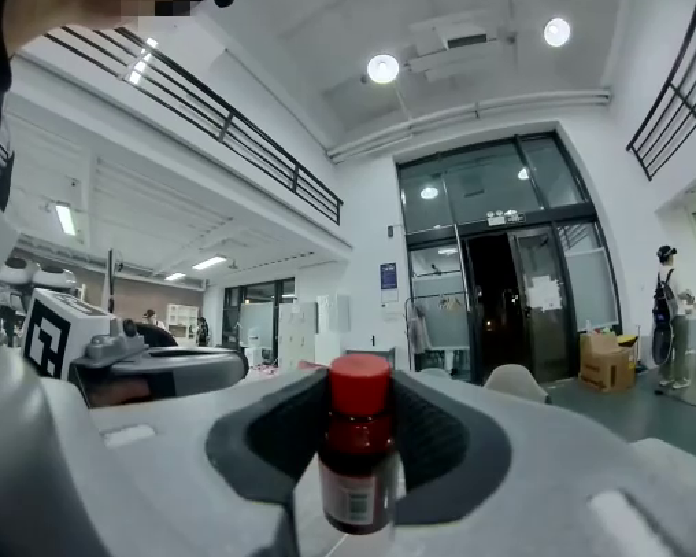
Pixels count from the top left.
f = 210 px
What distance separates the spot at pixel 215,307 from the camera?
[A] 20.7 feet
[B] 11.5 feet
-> [A] 20.7 feet
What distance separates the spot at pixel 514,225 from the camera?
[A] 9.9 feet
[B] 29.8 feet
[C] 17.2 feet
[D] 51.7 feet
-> [A] 9.9 feet
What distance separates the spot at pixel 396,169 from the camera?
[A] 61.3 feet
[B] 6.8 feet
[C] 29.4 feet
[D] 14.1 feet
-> [D] 14.1 feet
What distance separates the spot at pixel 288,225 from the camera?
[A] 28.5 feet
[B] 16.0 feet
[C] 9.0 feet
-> [C] 9.0 feet
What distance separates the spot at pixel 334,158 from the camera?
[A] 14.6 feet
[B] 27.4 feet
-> [A] 14.6 feet
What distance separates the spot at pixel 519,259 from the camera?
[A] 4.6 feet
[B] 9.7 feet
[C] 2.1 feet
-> [B] 9.7 feet
